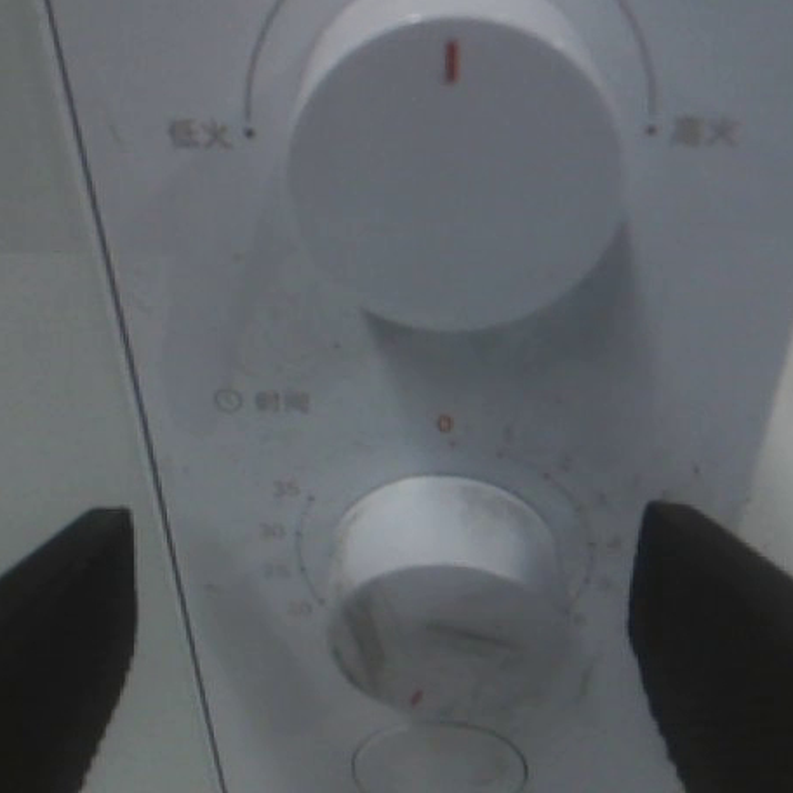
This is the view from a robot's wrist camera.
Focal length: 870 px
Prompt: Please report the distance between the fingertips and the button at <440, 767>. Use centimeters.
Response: Approximately 8.3 centimeters

